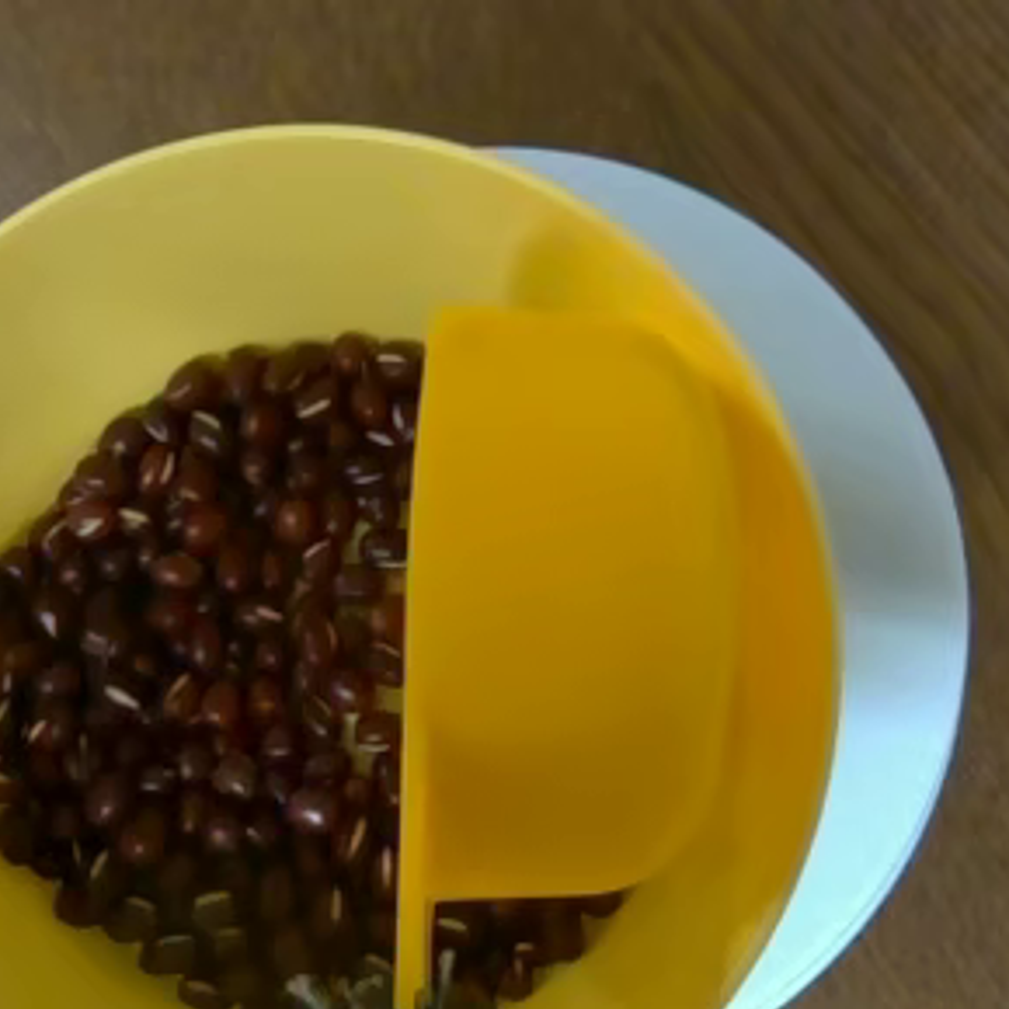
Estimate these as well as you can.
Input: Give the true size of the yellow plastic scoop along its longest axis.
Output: roughly 6.0 cm
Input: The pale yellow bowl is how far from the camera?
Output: roughly 13.9 cm
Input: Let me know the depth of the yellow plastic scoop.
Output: roughly 11.4 cm
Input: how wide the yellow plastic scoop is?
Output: roughly 3.5 cm
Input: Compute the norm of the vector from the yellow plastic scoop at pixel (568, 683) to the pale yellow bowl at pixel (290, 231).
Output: roughly 6.8 cm
